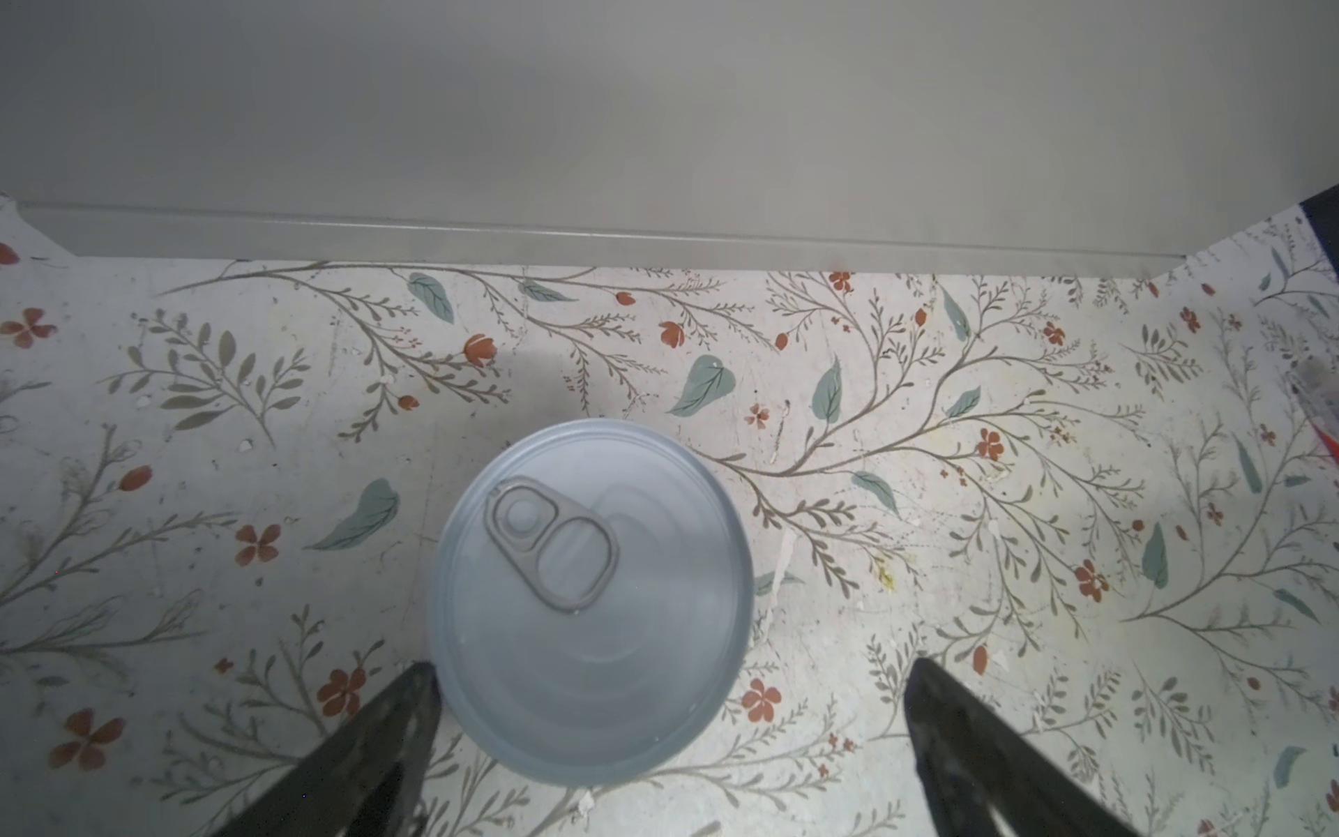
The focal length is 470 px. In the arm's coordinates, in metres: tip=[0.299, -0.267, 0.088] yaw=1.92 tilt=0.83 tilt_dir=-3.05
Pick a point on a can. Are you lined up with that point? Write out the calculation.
Can: pixel (590, 602)
Spot straight below the gripper: (648, 679)
Error right in the picture ≈ -0.014 m
Error up in the picture ≈ 0.016 m
Picture right, in the arm's axes = (cos(yaw), sin(yaw)) = (cos(1.92), sin(1.92)) = (-0.342, 0.940)
Picture up, in the arm's axes = (-sin(yaw), cos(yaw)) = (-0.940, -0.342)
Move = error right * picture right + error up * picture up = -0.014 * (-0.342, 0.940) + 0.016 * (-0.940, -0.342) = (-0.010, -0.019) m
Goal = tip + move = (0.299, -0.267) + (-0.010, -0.019) = (0.289, -0.286) m
Distance to move = sqrt((-0.010)^2 + (-0.019)^2) = 0.021 m
Lined up (within 0.02 m)? 0.021 >= 0.02, so no
